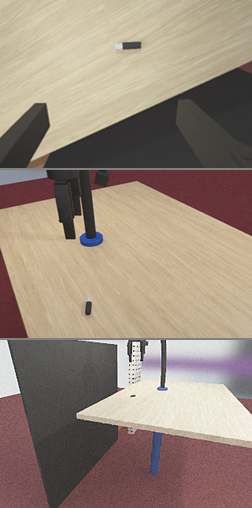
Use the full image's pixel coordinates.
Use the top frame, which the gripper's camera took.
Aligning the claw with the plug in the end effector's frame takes 3.6 cm to the right and 1.6 cm up.
